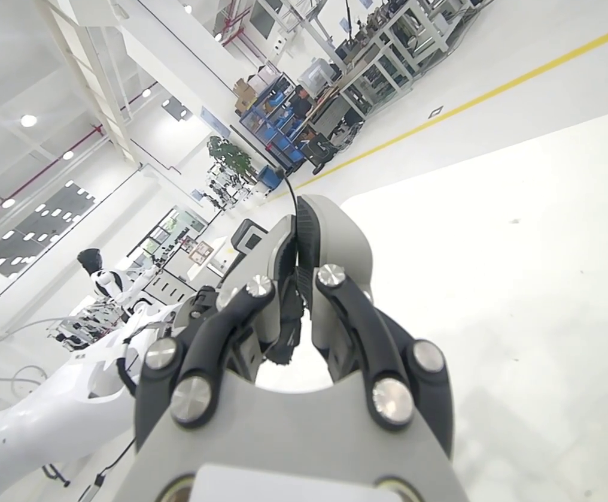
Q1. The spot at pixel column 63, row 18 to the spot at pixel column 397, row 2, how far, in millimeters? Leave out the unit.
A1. 4930

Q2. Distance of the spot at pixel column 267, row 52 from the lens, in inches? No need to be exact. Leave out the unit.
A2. 213

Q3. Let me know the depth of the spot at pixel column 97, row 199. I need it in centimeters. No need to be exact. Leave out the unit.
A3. 615

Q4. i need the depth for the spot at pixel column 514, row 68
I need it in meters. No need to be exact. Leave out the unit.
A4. 1.84

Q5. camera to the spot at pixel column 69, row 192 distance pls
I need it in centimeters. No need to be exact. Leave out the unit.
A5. 594

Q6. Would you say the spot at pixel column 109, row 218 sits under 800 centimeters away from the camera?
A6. yes

